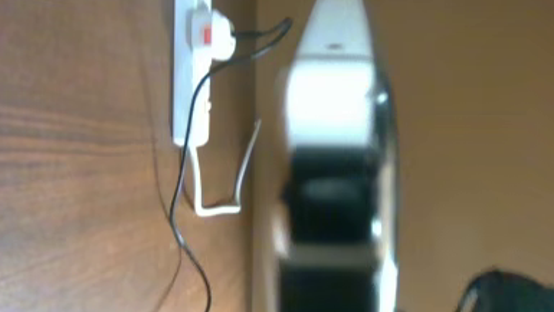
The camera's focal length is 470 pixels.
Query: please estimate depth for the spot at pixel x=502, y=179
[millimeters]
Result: 828 mm.
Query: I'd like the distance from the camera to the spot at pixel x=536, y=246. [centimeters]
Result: 83 cm.
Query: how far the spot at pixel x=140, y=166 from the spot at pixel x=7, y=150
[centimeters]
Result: 17 cm.
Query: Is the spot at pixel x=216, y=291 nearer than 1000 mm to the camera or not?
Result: Yes.
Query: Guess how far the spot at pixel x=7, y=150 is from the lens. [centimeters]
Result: 31 cm.
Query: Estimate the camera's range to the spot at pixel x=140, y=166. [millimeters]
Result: 475 mm.
